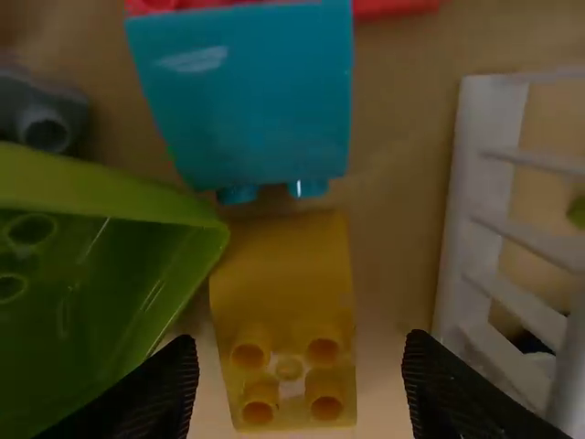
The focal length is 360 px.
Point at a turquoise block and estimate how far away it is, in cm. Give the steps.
Location: (257, 100)
Edge pixels: (152, 111), (351, 94)
Span in the image = sqrt((351 - 152)^2 + (111 - 94)^2) = 200 px
Physical span: about 3.3 cm
Depth = focal length * physical span / span in the image = 360 * 3.3 / 200 = 5.9 cm
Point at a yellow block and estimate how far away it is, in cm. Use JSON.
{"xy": [286, 293], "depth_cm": 7.7}
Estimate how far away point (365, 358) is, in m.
0.110
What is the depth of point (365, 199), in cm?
9.4
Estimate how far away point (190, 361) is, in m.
0.089
